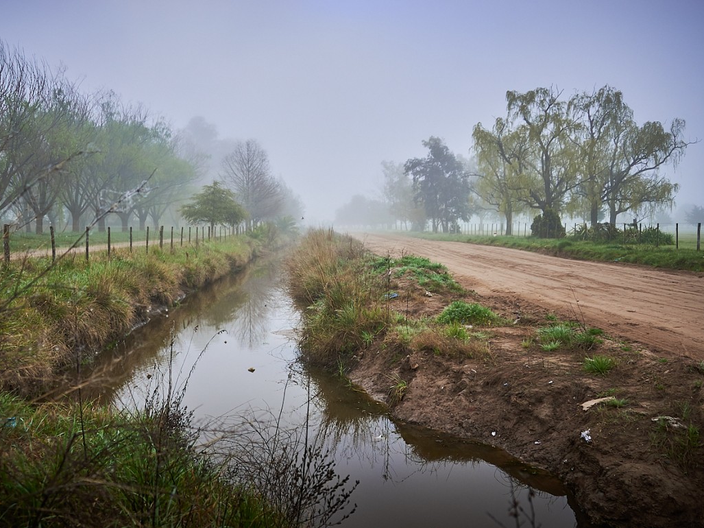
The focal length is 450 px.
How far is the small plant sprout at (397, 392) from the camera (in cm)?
577.3
